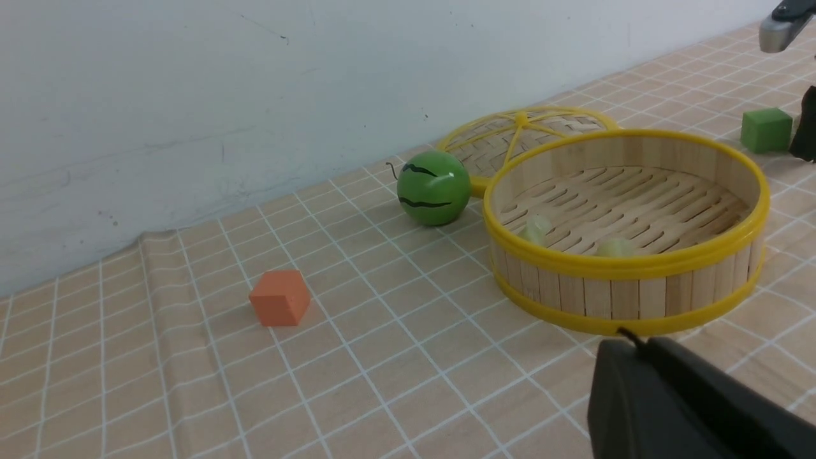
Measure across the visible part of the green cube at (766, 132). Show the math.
Actual size: about 4.4 cm
Edges: (766, 109), (766, 152)
Size in the image = 152 - 109 = 43 px
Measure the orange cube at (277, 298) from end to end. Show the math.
Actual size: about 5.4 cm
Edges: (249, 299), (310, 297)
Size in the image = sqrt((310 - 249)^2 + (299 - 297)^2) = 61 px
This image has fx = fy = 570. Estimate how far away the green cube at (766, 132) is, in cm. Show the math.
Distance = focal length * actual size / size in the image = 570 * 4.4 / 43 = 58.3 cm
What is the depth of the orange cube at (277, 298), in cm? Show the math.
Distance = focal length * actual size / size in the image = 570 * 5.4 / 61 = 50.5 cm
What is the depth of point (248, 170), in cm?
71.7
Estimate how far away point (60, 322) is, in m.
0.585
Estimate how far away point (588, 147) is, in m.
0.565
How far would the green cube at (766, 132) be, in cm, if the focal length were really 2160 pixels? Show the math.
Distance = focal length * actual size / size in the image = 2160 * 4.4 / 43 = 221.0 cm
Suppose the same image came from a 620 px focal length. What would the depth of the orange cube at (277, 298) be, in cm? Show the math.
Distance = focal length * actual size / size in the image = 620 * 5.4 / 61 = 54.9 cm
